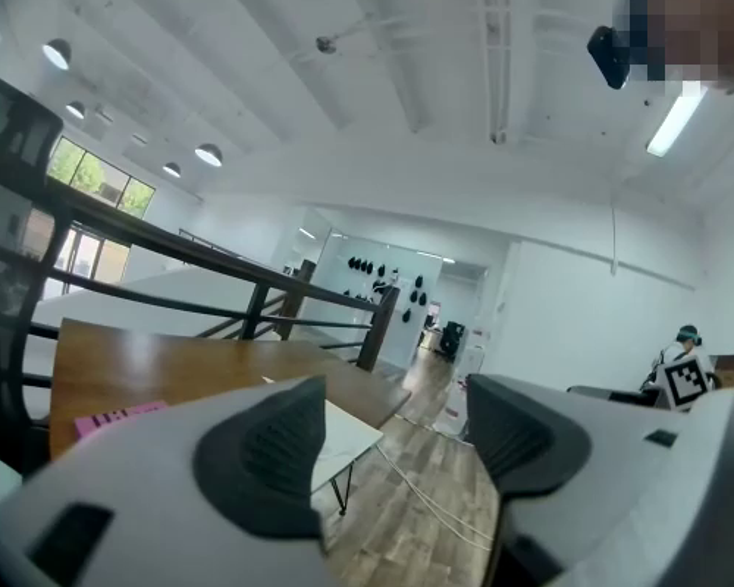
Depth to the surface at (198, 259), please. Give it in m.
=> The surface at (198, 259) sits about 0.72 metres away.
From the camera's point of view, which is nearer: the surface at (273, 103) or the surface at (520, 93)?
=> The surface at (520, 93) is closer.
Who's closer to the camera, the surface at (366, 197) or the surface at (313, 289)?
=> The closer one is the surface at (313, 289).
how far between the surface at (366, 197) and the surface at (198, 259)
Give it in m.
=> Straight line: 2.40 metres.
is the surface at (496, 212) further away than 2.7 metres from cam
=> No.
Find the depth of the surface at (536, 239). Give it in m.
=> It's about 1.78 metres away.
